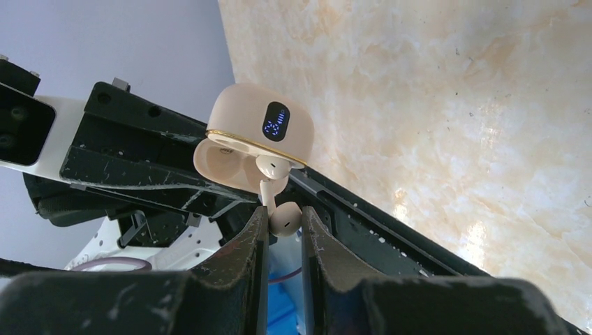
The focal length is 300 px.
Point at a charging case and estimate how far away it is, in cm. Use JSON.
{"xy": [260, 125], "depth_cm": 13.7}
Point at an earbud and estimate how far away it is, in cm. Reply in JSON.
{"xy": [274, 167], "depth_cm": 14.8}
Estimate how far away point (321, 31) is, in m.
0.342
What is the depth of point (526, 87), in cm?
18.5
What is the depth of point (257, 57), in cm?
51.7
